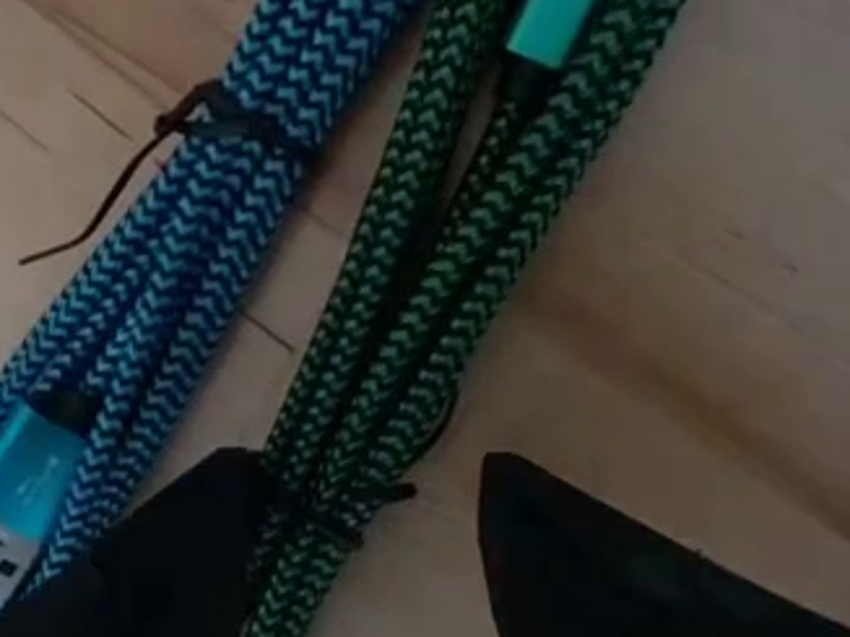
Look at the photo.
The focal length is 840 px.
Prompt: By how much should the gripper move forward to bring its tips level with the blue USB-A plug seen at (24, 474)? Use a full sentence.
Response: The remaining forward travel before the fingers are even with the blue USB-A plug seen at (24, 474) is 1.1 cm.

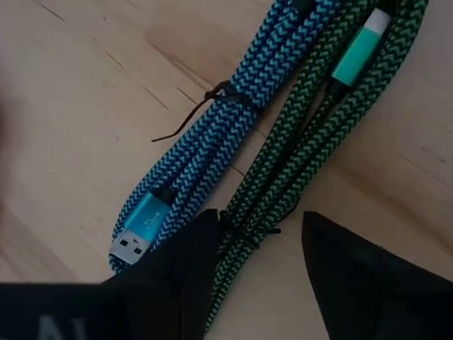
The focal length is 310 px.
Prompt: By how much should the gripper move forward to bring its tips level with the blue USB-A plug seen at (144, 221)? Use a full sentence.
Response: The remaining forward travel before the fingers are even with the blue USB-A plug seen at (144, 221) is 1.0 cm.

